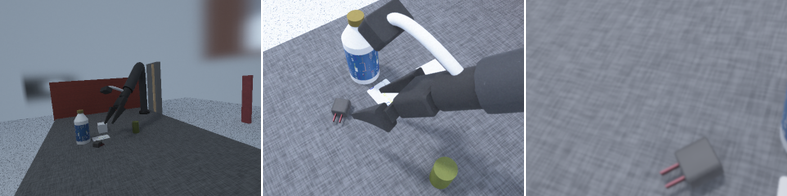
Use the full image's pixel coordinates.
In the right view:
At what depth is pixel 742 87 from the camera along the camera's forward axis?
0.903 feet

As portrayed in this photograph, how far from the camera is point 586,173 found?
27.5cm

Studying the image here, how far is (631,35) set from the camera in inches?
14.36

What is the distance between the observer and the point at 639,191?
0.25m

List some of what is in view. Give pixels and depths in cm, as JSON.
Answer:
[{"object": "plug", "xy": [696, 163], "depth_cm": 22.2}]

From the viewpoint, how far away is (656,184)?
247 mm
